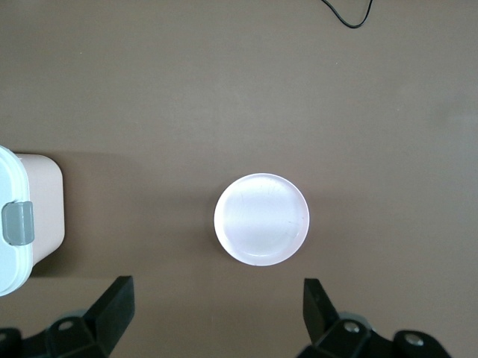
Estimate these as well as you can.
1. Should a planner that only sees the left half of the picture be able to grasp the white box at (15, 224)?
Yes.
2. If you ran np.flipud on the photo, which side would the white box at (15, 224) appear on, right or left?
Left.
